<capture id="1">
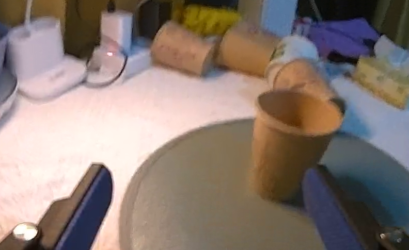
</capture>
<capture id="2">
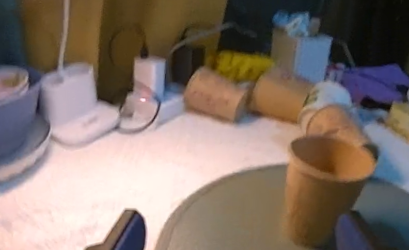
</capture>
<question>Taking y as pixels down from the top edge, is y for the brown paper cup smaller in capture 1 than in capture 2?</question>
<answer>yes</answer>
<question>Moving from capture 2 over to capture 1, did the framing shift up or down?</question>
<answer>down</answer>
